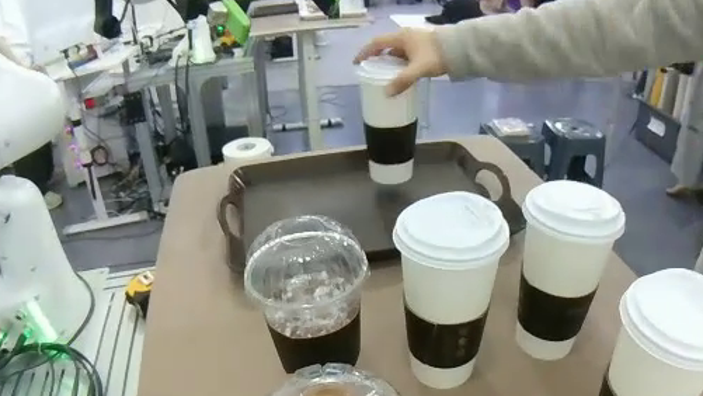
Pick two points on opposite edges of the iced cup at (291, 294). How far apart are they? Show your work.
True size ≈ 7.6 cm
Edge pixels: (253, 300), (360, 285)
Size in pixels = sqrt((360 - 253)^2 + (300 - 285)^2) = 108 px
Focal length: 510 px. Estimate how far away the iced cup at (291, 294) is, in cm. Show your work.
Depth = focal length * true size / size in pixels = 510 * 7.6 / 108 = 35.9 cm
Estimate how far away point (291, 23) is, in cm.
203.4
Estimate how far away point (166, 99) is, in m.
2.183
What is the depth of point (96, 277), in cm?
78.8
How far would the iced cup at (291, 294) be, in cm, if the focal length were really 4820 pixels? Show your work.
Depth = focal length * true size / size in pixels = 4820 * 7.6 / 108 = 339.2 cm
